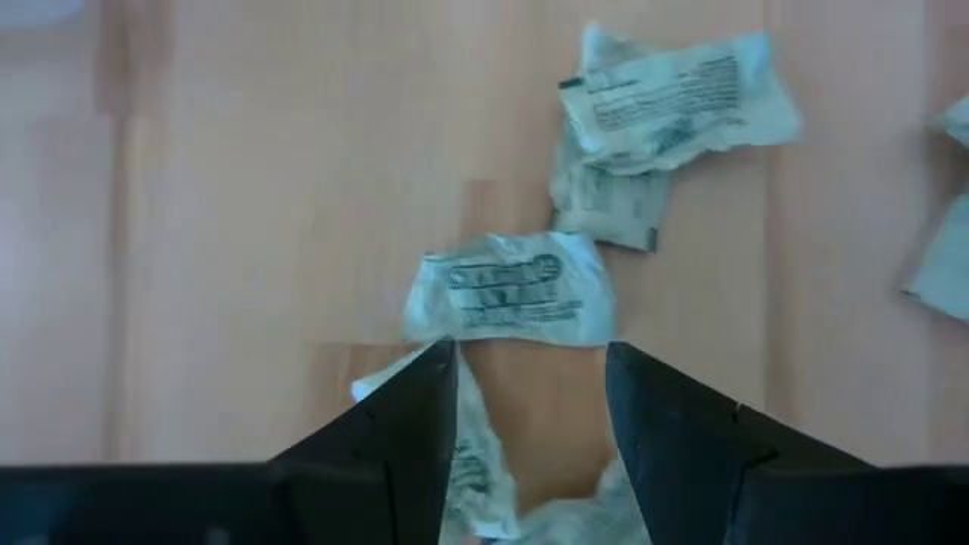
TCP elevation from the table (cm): 2.6
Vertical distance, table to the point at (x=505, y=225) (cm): 0.0
